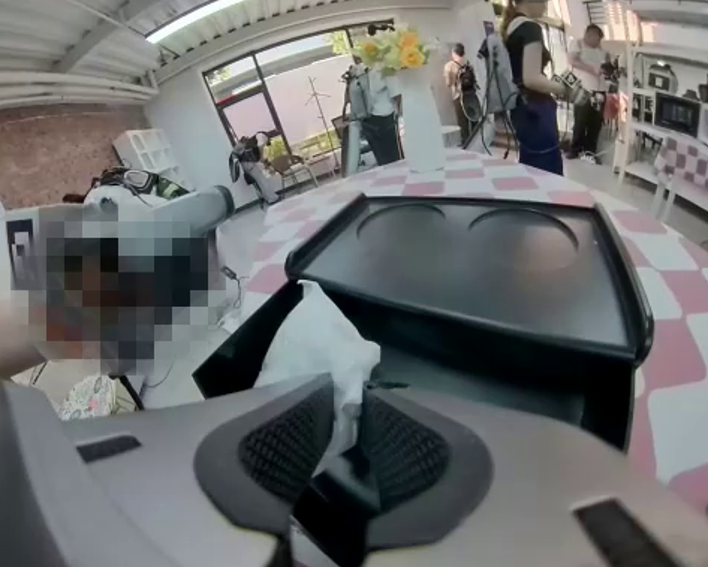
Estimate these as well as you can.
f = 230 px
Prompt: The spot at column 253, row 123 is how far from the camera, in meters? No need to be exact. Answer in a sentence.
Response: From the viewpoint of this photo, the spot at column 253, row 123 is 3.29 m away.

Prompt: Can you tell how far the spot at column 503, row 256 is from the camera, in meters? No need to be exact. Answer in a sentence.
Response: Along the camera's viewing axis, the spot at column 503, row 256 is 0.14 m out.

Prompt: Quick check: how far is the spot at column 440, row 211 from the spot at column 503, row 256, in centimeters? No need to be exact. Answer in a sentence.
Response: The distance of the spot at column 440, row 211 from the spot at column 503, row 256 is about 8 cm.

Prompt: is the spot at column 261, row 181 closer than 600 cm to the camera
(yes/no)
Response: Yes.

